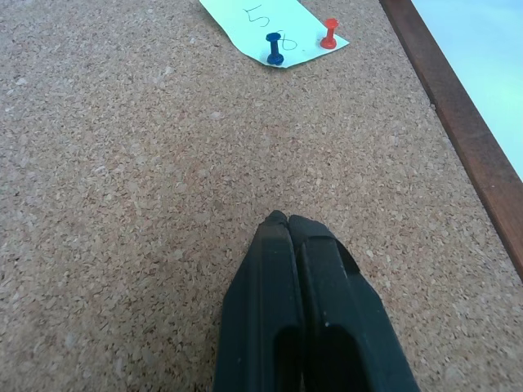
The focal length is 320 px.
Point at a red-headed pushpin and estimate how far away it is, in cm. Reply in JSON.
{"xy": [328, 33], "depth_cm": 15.5}
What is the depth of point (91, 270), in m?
0.09
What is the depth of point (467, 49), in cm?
16.7
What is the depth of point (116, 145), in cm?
11.9
